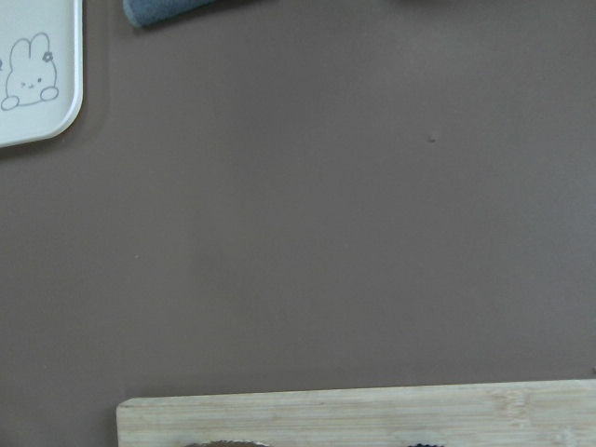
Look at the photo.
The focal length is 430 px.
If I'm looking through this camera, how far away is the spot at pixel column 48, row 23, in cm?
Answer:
approx. 37.0 cm
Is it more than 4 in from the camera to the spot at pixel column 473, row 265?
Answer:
yep
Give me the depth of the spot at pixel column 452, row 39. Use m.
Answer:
approx. 0.280 m
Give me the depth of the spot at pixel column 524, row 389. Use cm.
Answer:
approx. 23.3 cm
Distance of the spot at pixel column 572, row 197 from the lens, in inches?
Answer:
approx. 9.9 in
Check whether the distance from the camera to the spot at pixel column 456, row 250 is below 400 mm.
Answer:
yep
